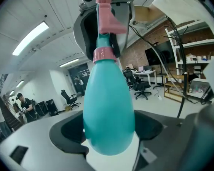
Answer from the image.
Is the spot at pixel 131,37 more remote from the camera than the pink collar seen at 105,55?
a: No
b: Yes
b
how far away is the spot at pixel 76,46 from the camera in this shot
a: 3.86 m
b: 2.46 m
b
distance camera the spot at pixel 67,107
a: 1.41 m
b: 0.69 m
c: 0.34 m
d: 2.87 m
d
